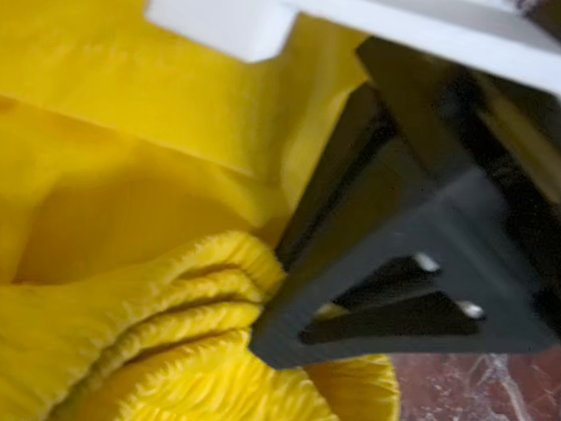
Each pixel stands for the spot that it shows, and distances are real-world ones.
<question>Measure the point at x=425, y=390 to the point at x=8, y=123, straight line.</question>
<answer>About 22.6 cm.</answer>
<question>How far does the point at x=93, y=108 lie from the point of view of this shot?</question>
<answer>About 14.6 cm.</answer>
<question>Find the distance between the point at x=385, y=344 and the camera.</question>
<answer>About 16.7 cm.</answer>
<question>Camera-to-point at x=425, y=390 range?</question>
<answer>About 28.8 cm.</answer>
<question>Is the gap between the camera and the point at x=251, y=55 smaller than 20 cm? Write 1 for yes and 0 for no.</question>
<answer>1</answer>
